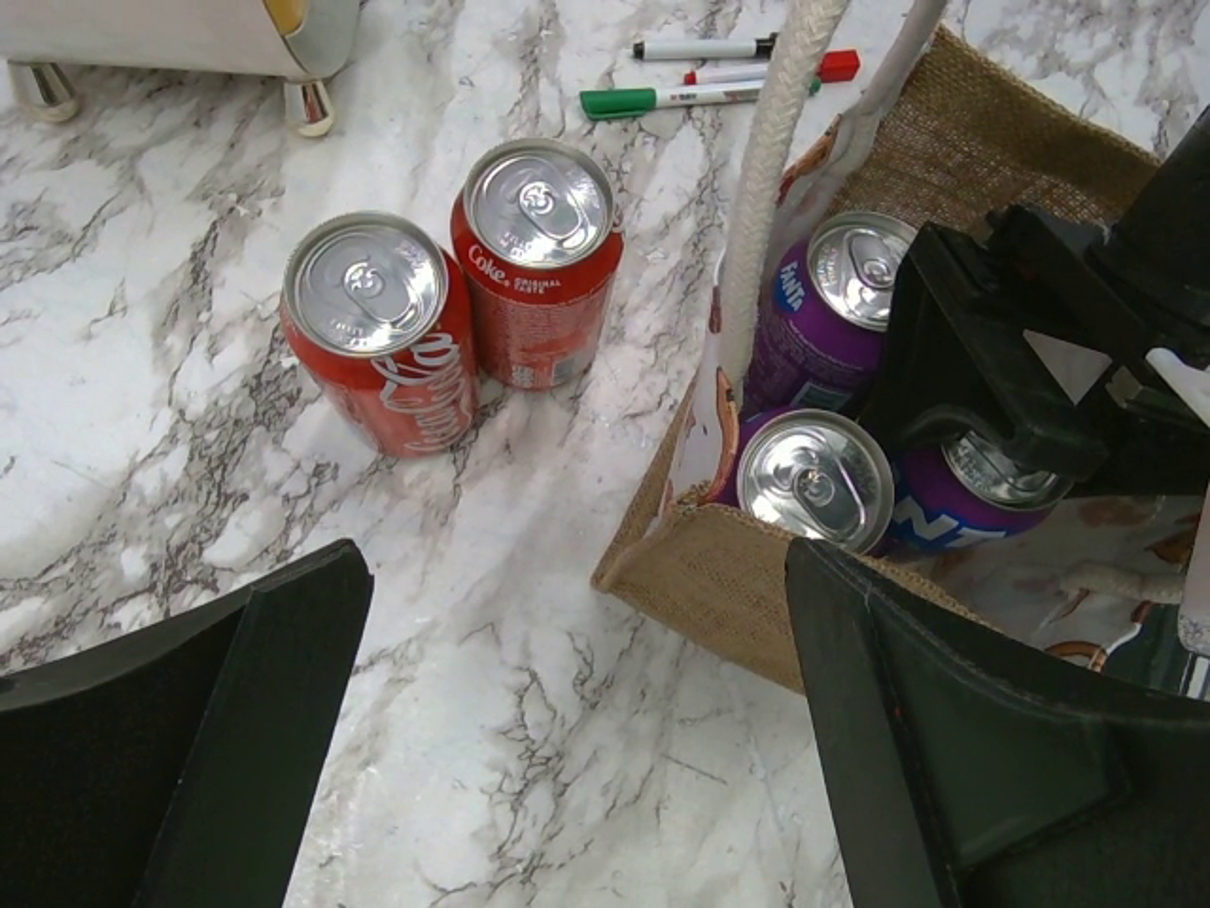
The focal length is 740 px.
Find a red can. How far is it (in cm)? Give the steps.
Location: (375, 303)
Endpoints: (325, 395), (456, 264)
Span in pixels = √((456 − 325)² + (395 − 264)²) = 185 px
True span ≈ 6.6 cm
Distance from the camera = focal length × true span ÷ span in pixels = 740 × 6.6 ÷ 185 = 26.4 cm
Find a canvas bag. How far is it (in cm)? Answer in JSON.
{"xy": [968, 142], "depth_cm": 29.0}
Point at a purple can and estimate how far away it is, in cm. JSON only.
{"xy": [825, 307], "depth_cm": 26.7}
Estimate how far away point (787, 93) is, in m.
0.150
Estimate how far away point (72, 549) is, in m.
0.322
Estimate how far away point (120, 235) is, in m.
0.360
